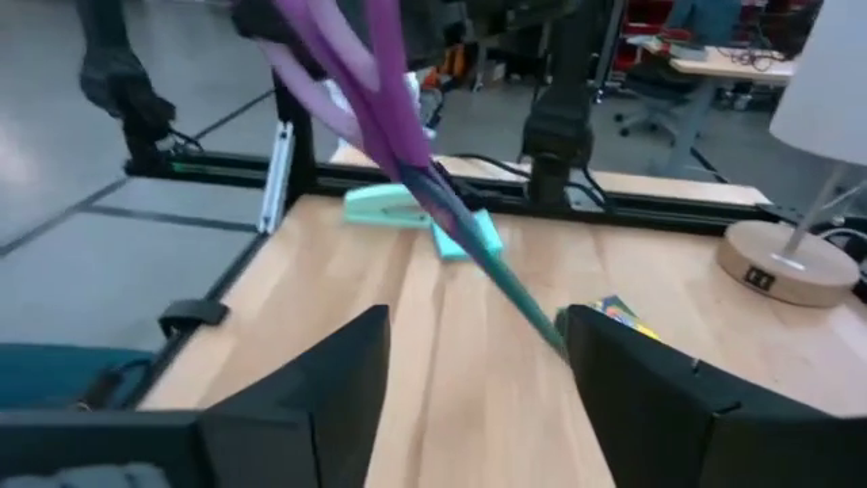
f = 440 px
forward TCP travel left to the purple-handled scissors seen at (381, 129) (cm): 6
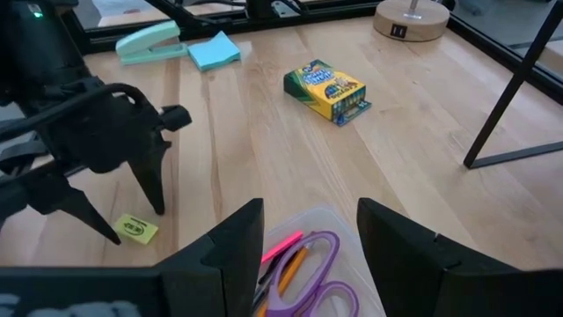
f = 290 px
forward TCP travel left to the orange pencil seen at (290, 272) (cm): 10
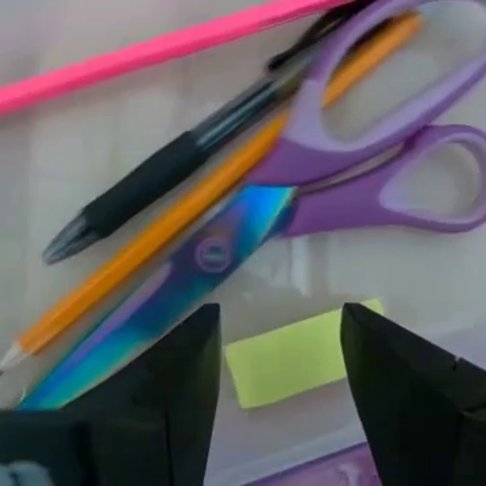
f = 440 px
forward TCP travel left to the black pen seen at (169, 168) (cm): 3
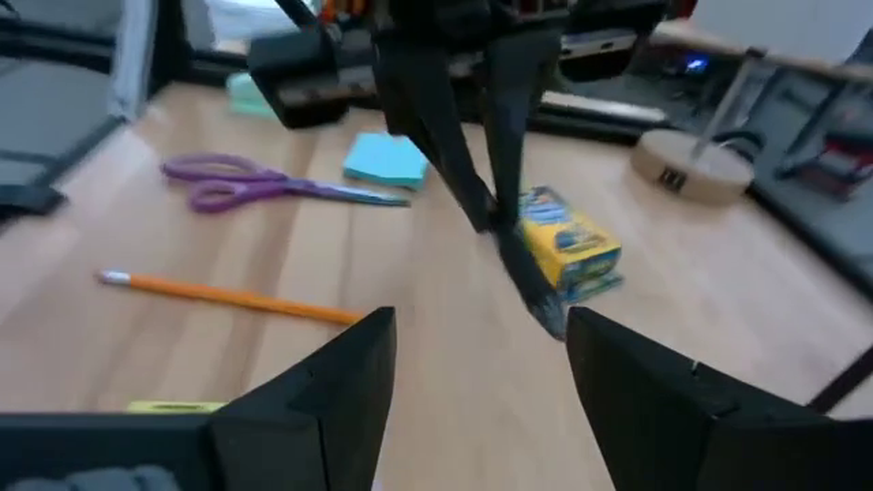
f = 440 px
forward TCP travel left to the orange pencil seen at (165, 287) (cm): 15
